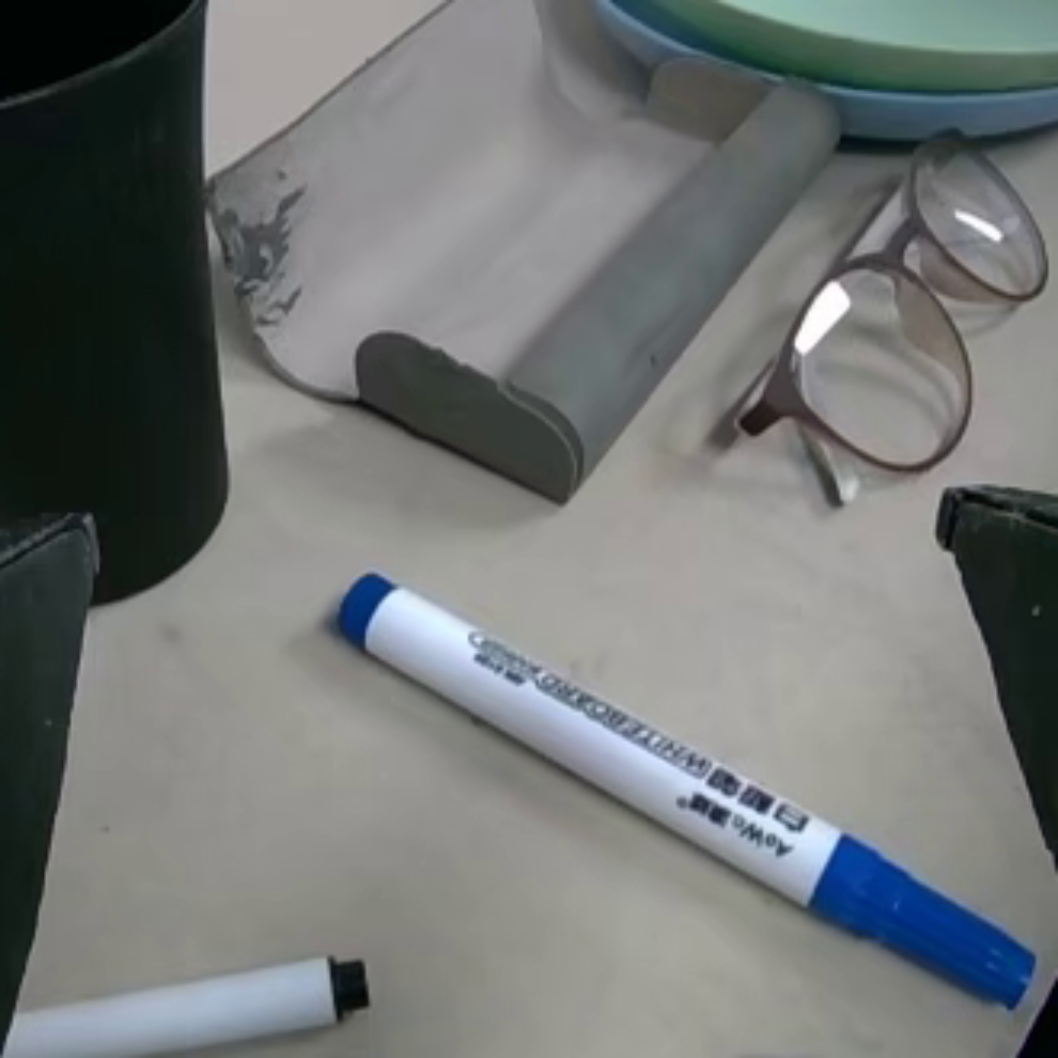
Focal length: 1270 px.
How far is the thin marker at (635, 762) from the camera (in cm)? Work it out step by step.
True size ~ 12.4 cm
Edges: (345, 596), (1027, 986)
Size in pixels = sqrt((1027 - 345)**2 + (986 - 596)**2) = 786 px
Distance = focal length * true size / size in pixels = 1270 * 12.4 / 786 = 20.0 cm
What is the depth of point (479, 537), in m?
0.256
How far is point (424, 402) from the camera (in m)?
0.268
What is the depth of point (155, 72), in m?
0.182
